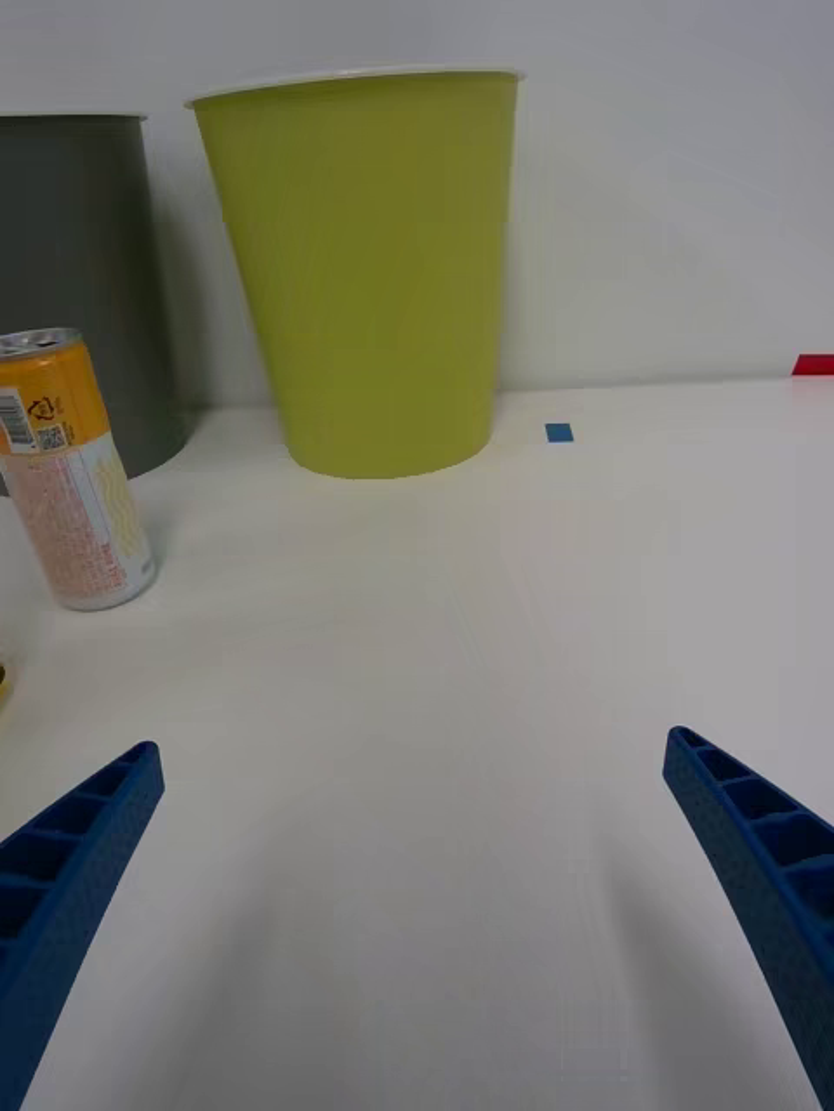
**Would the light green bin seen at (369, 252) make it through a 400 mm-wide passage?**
Yep.

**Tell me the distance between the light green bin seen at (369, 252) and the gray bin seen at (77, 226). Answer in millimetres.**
About 184 mm.

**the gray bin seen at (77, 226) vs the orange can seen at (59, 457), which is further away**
The gray bin.

